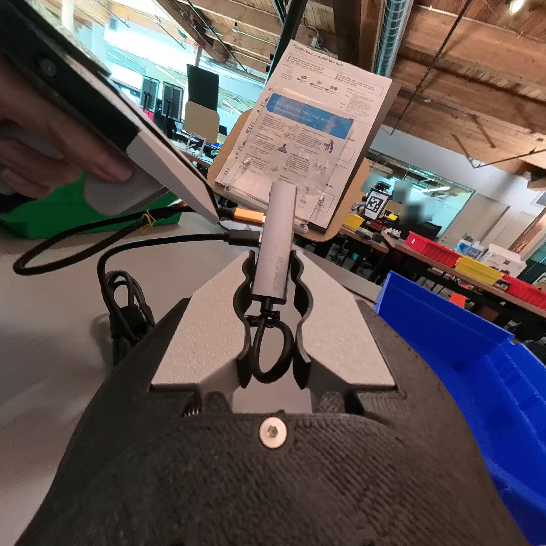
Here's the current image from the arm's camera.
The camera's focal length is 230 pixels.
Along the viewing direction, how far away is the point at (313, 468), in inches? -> 1.8 in from the camera.
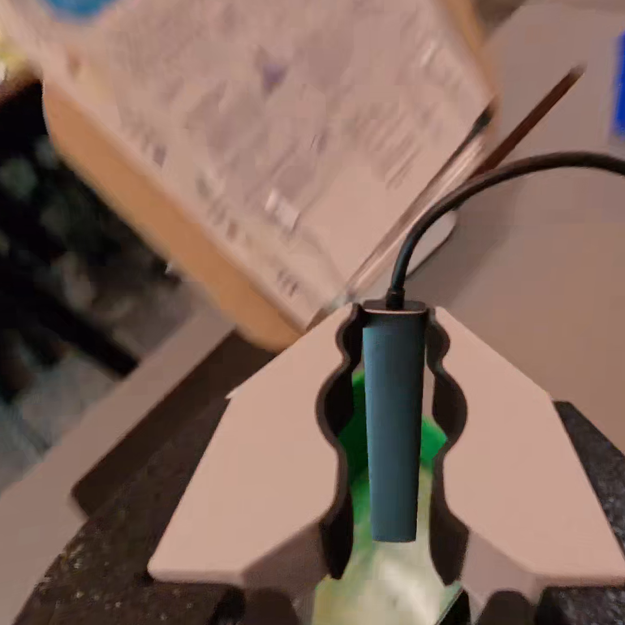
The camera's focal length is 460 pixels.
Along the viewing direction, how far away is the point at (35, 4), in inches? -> 11.6 in from the camera.
